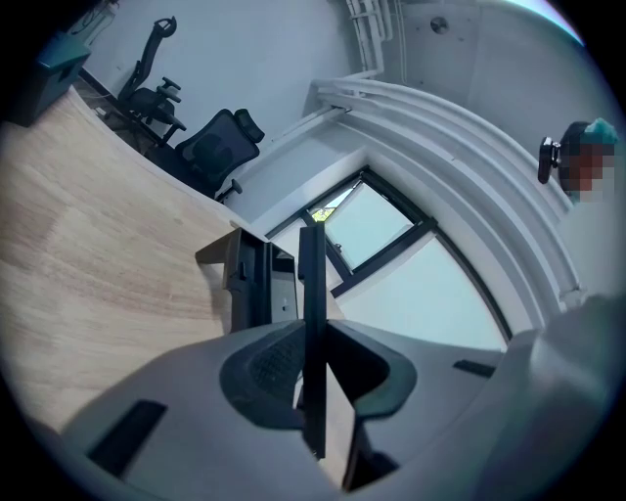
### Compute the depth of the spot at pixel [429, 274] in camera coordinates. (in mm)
972

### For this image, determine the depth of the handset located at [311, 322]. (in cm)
9.7

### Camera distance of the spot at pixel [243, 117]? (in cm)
93.7

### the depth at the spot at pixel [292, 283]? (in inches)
8.5

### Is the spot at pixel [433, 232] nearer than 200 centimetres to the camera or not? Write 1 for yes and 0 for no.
1

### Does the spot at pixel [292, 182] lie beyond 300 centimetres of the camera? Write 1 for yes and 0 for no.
0

